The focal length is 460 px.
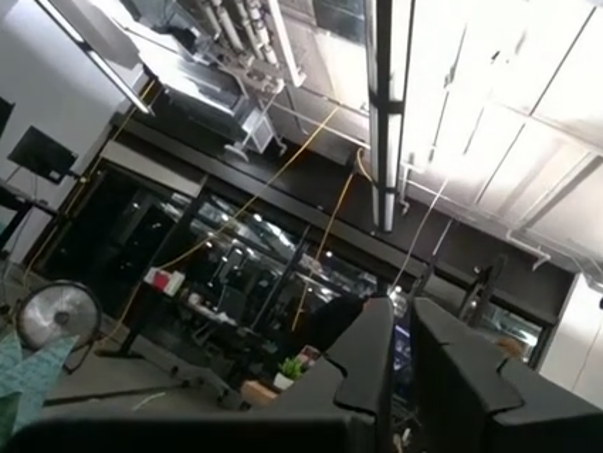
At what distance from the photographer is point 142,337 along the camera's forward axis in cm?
420.4

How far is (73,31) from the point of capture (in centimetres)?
364.2

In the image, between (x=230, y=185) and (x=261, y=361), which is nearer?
(x=261, y=361)

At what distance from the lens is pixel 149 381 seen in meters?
3.798

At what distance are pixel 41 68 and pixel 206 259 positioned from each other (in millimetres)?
2031

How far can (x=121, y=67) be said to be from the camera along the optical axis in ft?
13.652

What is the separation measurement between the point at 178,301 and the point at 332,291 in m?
1.329

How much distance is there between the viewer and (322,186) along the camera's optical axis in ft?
14.898

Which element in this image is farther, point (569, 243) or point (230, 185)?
point (230, 185)

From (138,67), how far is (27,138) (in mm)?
1287

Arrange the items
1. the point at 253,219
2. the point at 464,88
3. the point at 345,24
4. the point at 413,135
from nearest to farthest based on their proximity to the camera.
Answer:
the point at 345,24 → the point at 464,88 → the point at 413,135 → the point at 253,219

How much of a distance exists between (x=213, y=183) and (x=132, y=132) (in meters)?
1.003

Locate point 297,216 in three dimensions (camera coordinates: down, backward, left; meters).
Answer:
(-0.093, -4.470, 0.029)

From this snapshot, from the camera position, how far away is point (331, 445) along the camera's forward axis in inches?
1.36

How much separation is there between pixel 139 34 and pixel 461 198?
9.816 feet

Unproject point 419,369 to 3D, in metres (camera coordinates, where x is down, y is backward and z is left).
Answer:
(0.029, -0.091, -0.024)

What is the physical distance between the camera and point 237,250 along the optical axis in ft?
14.475

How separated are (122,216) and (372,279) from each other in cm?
244.3

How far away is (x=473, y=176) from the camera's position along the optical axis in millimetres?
3421

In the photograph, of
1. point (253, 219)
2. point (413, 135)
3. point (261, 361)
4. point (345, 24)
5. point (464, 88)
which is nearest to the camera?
point (345, 24)

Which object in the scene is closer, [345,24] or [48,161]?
[345,24]

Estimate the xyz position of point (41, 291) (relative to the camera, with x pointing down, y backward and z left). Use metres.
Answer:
(0.446, -3.321, 1.738)

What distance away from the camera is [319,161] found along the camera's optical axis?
463.6 cm
